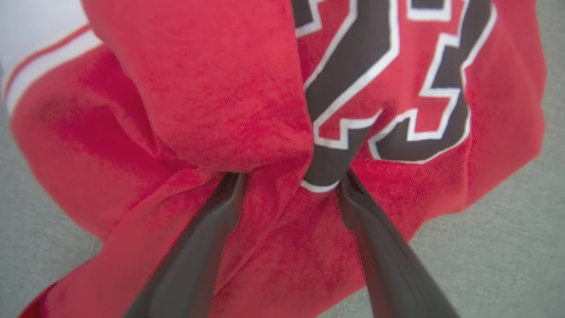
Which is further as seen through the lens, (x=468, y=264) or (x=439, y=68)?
(x=468, y=264)

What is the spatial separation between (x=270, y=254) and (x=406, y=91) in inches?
3.51

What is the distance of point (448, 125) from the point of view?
0.078 meters

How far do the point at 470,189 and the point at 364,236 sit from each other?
76 millimetres

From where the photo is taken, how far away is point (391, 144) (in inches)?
3.14

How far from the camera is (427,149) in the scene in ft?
0.268

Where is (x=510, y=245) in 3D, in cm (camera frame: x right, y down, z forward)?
(13.6, 5.6, 12.1)

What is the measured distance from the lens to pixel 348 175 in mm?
91

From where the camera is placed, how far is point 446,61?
0.072 m

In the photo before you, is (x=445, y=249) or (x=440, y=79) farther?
(x=445, y=249)

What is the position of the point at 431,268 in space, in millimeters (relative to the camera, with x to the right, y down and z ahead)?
(85, 66, 118)

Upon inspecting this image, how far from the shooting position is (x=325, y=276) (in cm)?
10.3

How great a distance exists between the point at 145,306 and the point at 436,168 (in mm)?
121

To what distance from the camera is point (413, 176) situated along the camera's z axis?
10.2 cm

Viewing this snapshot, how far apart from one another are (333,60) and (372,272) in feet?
0.221

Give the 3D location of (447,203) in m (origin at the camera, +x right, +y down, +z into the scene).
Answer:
(0.082, 0.025, 0.104)

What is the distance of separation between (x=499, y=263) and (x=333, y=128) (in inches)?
5.56

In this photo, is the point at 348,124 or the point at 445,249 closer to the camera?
the point at 348,124

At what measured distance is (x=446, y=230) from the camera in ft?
0.390

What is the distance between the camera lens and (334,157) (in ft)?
0.264

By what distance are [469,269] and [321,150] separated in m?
0.123
